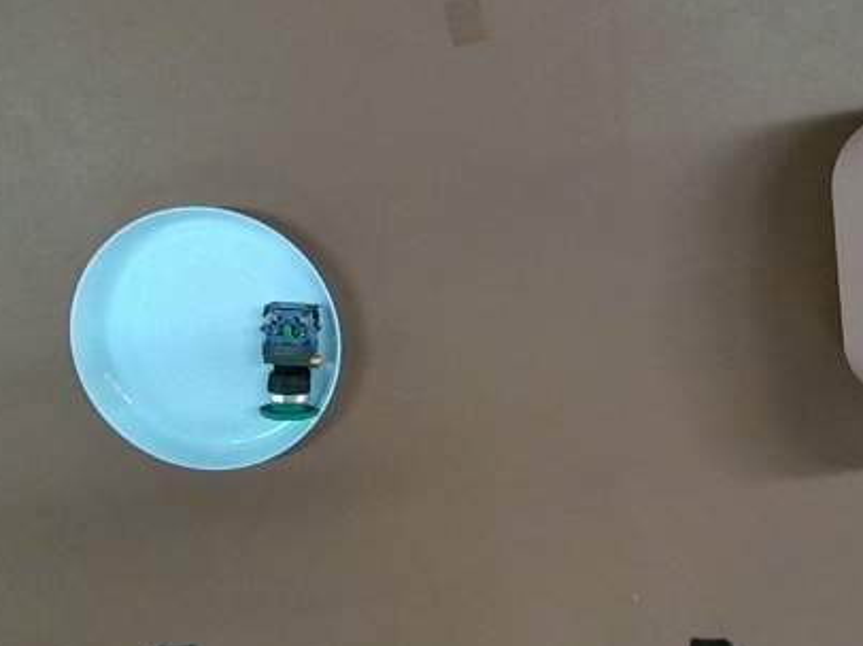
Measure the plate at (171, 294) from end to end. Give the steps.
Real size ≈ 18.5 cm
Endpoints: (71, 337), (339, 337)
Size in the image = 339 − 71 = 268 px
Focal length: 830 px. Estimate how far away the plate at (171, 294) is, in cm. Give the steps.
Distance = focal length × real size / size in the image = 830 × 18.5 / 268 = 57.3 cm
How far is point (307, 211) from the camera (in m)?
0.563
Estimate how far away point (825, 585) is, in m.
0.629
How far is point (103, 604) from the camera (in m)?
0.625
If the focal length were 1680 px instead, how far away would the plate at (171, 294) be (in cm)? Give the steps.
Distance = focal length × real size / size in the image = 1680 × 18.5 / 268 = 116.0 cm
